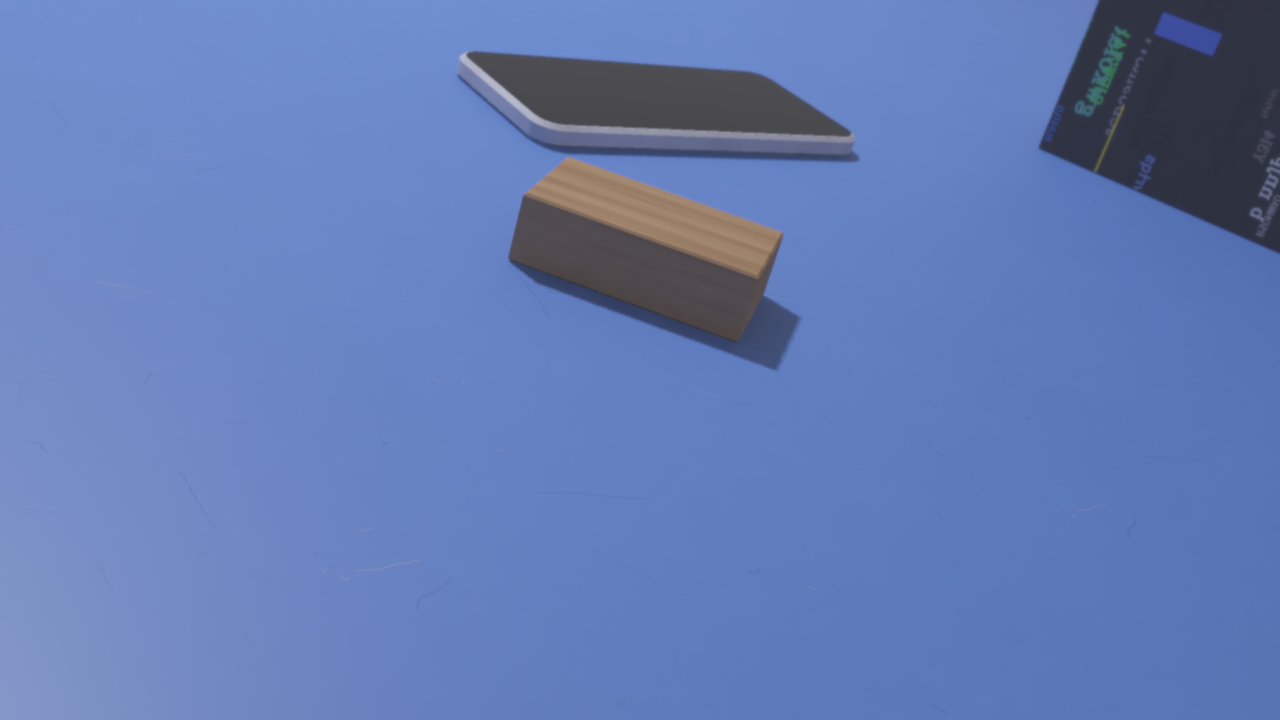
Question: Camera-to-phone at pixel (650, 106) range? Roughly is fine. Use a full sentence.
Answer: The distance from the camera to the phone at pixel (650, 106) is 0.53 m.

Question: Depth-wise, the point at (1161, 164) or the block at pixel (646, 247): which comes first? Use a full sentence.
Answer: For the point at (1161, 164) versus the block at pixel (646, 247), closer to the camera is the block at pixel (646, 247).

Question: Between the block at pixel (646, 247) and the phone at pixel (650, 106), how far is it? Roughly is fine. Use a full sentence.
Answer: The 3D distance between the phone at pixel (650, 106) and the block at pixel (646, 247) comes to 0.16 m.

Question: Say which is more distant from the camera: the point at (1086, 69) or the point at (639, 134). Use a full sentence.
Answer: For the point at (1086, 69) versus the point at (639, 134), the deeper object is the point at (1086, 69).

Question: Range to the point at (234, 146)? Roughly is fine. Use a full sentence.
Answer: The distance from the camera to the point at (234, 146) is 0.42 m.

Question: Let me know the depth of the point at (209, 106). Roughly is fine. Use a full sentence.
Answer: The point at (209, 106) sits 0.44 m from the camera.

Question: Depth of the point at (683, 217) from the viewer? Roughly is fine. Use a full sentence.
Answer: The camera is separated from the point at (683, 217) by 0.41 m.

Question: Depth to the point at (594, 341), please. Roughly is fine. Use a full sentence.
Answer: The estimated depth of the point at (594, 341) from the camera is 0.37 m.

